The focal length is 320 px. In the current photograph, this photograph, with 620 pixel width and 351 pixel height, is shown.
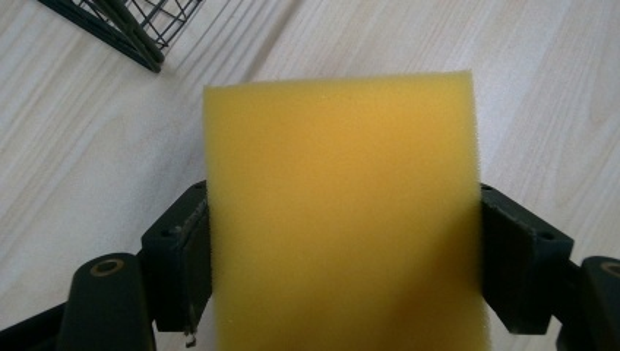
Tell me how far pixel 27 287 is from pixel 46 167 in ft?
0.161

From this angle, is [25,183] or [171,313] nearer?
[171,313]

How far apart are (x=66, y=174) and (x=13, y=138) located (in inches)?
1.02

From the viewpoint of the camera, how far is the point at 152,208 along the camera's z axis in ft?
0.437

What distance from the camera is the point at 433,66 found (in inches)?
5.79

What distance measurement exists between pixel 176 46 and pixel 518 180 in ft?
0.547

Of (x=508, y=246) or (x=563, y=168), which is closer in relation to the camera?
(x=508, y=246)

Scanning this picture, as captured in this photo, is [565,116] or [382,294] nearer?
[382,294]

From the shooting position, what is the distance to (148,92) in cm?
13.5

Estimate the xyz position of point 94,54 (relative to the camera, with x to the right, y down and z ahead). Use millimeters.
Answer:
(-92, -52, 134)

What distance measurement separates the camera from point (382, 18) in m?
0.146

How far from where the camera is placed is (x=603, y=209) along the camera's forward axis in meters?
0.150

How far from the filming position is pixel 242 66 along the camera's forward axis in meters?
0.140

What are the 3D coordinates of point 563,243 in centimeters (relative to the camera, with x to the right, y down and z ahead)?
(5.2, 1.4, 6.5)

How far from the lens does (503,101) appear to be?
0.149 metres

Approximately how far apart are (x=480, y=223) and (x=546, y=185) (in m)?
0.093

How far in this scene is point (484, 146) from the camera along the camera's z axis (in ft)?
0.482
